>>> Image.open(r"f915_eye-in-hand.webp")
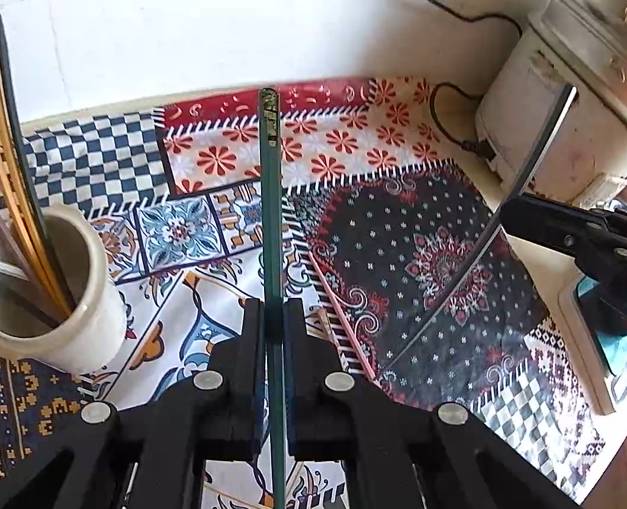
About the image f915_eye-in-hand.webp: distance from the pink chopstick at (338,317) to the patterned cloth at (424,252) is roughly 122 mm
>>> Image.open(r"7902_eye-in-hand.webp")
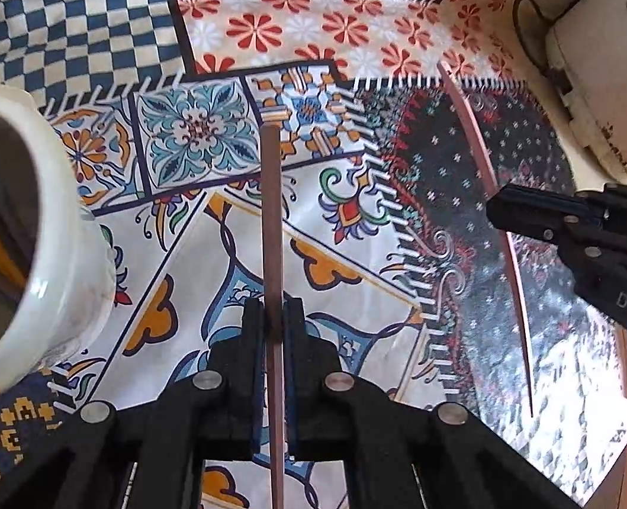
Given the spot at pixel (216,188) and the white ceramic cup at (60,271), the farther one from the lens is the spot at pixel (216,188).
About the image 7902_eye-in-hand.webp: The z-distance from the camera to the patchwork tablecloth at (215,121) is 189 mm.
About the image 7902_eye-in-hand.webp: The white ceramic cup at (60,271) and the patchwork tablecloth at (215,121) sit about 143 mm from each other.
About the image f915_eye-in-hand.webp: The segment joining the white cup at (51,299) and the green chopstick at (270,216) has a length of 168 mm.
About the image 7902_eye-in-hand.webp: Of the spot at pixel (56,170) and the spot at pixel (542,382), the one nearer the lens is the spot at pixel (56,170).
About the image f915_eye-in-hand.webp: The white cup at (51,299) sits 187 mm from the camera.
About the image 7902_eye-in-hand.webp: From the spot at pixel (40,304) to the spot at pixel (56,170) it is 34 mm.
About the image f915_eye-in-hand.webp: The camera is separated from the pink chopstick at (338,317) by 299 mm.
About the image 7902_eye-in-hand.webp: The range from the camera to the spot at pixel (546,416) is 235 mm.
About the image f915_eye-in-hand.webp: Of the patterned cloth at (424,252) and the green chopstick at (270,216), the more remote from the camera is the patterned cloth.
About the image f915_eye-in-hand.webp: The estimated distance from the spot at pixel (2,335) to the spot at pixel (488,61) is 636 mm.
